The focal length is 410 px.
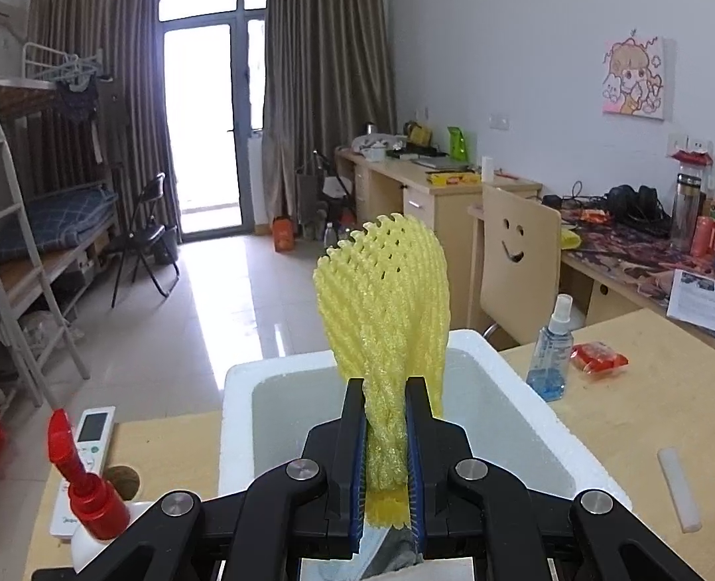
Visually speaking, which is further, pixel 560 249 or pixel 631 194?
pixel 631 194

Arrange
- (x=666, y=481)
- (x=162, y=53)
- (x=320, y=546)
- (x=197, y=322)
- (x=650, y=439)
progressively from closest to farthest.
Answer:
(x=320, y=546) < (x=666, y=481) < (x=650, y=439) < (x=197, y=322) < (x=162, y=53)

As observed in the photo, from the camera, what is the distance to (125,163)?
9.641ft

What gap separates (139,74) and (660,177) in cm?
359.0

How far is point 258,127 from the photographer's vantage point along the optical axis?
3.328 metres

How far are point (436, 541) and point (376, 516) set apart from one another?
0.048 metres

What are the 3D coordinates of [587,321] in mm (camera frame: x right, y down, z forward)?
(547, 75, 866)

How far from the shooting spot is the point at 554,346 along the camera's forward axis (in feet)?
1.341

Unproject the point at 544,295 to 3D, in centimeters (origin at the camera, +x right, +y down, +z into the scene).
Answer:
(46.8, 1.3, 94.9)

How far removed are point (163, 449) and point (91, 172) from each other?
3460 mm

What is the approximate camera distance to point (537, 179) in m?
1.728

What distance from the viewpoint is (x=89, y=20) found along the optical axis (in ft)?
7.683

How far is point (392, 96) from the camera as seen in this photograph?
330.5cm

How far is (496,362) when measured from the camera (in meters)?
0.247

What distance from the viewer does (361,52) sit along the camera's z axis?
3.114 m

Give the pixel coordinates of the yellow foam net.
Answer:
(385, 307)

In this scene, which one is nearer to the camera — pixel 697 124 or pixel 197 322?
pixel 697 124

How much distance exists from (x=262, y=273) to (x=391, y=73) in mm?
2071
